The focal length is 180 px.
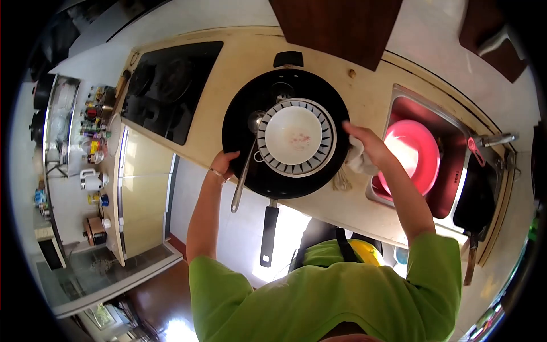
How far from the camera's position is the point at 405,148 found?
56.7 centimetres

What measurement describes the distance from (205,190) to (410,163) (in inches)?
29.44

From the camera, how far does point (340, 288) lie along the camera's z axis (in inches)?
8.47

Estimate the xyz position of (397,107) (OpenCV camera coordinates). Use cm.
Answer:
(42.9, -20.9, 49.8)

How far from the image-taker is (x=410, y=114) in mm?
502

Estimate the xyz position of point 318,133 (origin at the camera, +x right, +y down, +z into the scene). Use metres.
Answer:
(0.085, -0.065, 0.354)

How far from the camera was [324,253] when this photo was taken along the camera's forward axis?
0.426m

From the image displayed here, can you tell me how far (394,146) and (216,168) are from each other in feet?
2.073

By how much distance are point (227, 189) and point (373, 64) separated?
133.1cm

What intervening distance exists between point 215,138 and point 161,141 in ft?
0.877

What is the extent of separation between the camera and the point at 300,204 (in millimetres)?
477

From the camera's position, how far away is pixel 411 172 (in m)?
0.585

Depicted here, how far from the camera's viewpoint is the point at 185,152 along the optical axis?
1.907ft

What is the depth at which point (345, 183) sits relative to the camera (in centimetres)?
44.6

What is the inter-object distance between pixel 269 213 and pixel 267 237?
62 mm

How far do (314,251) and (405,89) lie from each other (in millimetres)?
565

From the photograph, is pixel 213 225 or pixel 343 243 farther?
pixel 343 243

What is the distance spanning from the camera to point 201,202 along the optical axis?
36.9cm

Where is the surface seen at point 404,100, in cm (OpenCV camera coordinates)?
(44.8, -23.2, 47.2)
